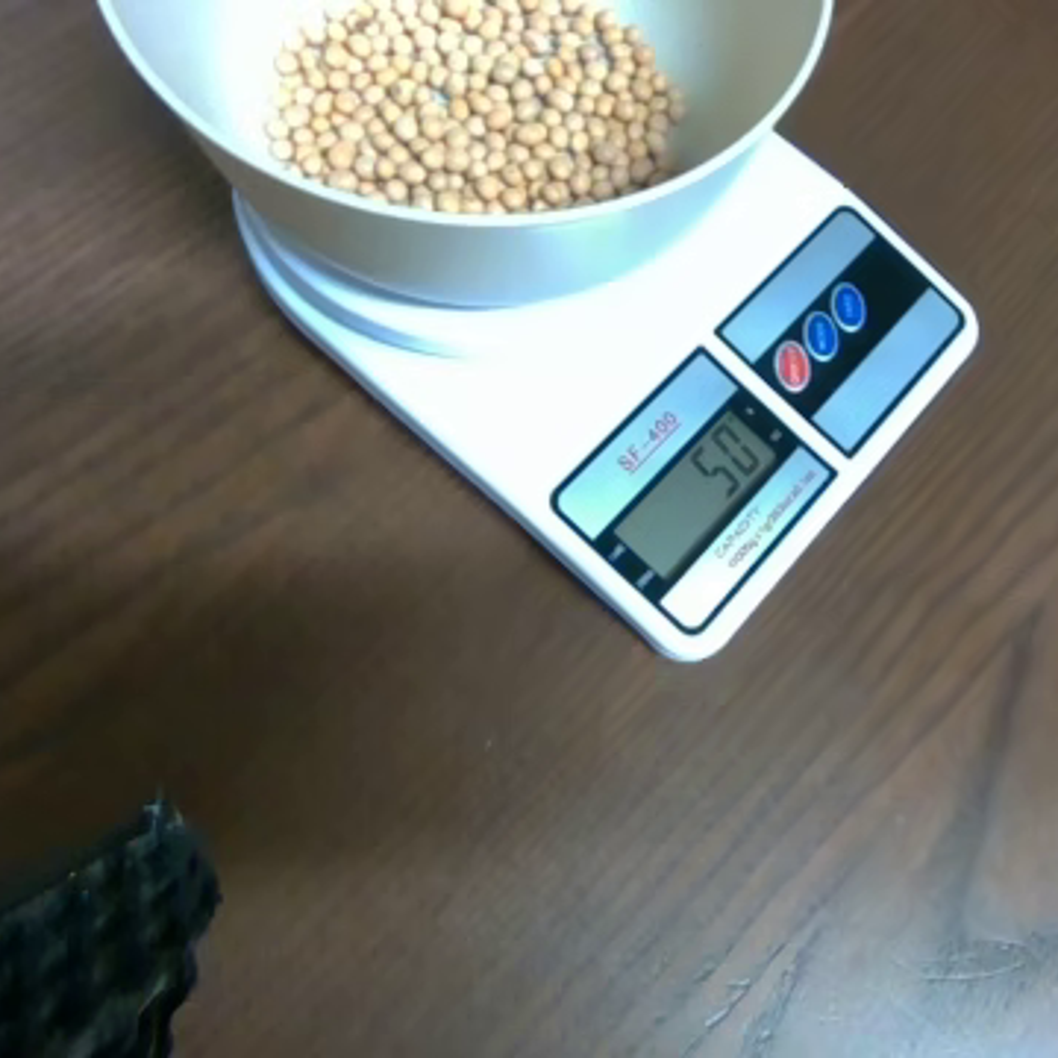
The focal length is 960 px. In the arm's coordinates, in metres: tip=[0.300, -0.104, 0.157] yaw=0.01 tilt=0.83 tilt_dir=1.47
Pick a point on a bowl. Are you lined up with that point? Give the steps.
Bowl: at (736, 45)
Going straight down, the gripper lands at: (582, 887)
Error right in the picture ≈ 0.029 m
Error up in the picture ≈ 0.212 m
Picture right, in the arm's axes = (cos(yaw), sin(yaw)) = (cos(0.01), sin(0.01)) = (1.000, 0.010)
Picture up, in the arm's axes = (-sin(yaw), cos(yaw)) = (-0.010, 1.000)
Move = error right · picture right + error up · picture up = 0.029 · (1.000, 0.010) + 0.212 · (-0.010, 1.000) = (0.027, 0.212) m
New position = tip + move = (0.300, -0.104) + (0.027, 0.212) = (0.327, 0.108) m
Length of the move = √(0.027² + 0.212²) = 0.214 m
Lined up (within 0.02 m)? 0.214 ≥ 0.02, so no
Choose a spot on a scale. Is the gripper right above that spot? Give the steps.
Scale: at (671, 409)
Going straight down, the gripper lands at: (582, 887)
Error right in the picture ≈ 0.019 m
Error up in the picture ≈ 0.128 m
Picture right, in the arm's axes = (cos(yaw), sin(yaw)) = (cos(0.01), sin(0.01)) = (1.000, 0.010)
Picture up, in the arm's axes = (-sin(yaw), cos(yaw)) = (-0.010, 1.000)
Move = error right · picture right + error up · picture up = 0.019 · (1.000, 0.010) + 0.128 · (-0.010, 1.000) = (0.018, 0.128) m
New position = tip + move = (0.300, -0.104) + (0.018, 0.128) = (0.318, 0.024) m
Length of the move = √(0.018² + 0.128²) = 0.129 m
Lined up (within 0.02 m)? 0.129 ≥ 0.02, so no
